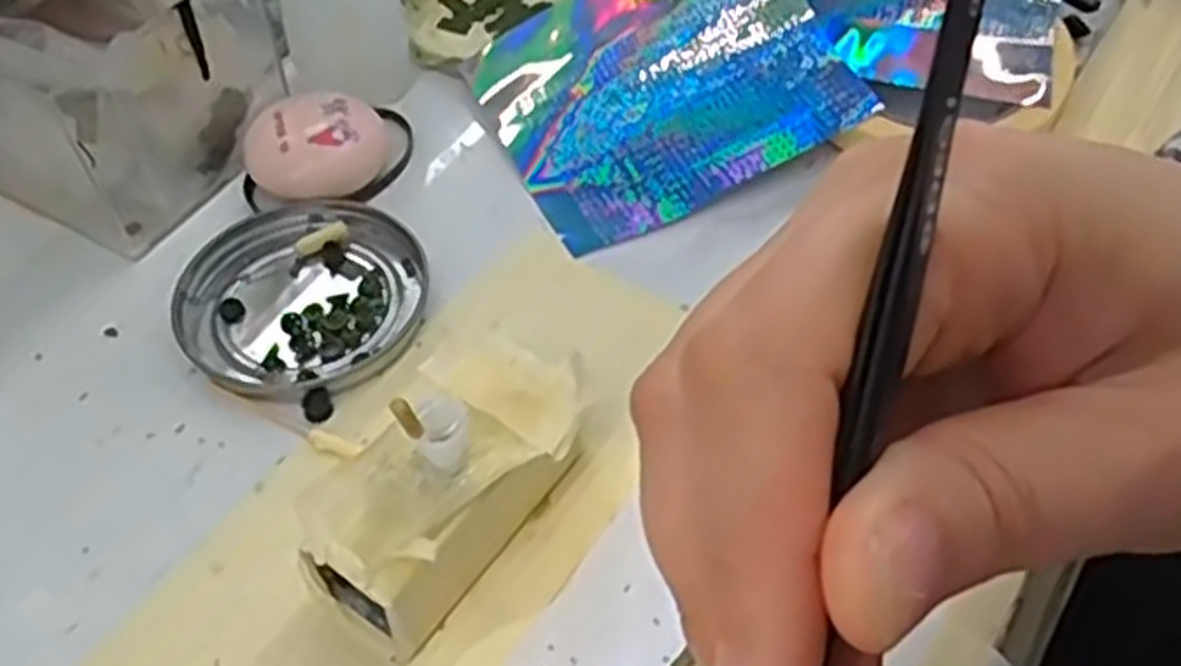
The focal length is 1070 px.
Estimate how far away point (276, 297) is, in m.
0.35
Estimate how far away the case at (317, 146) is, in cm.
38.2
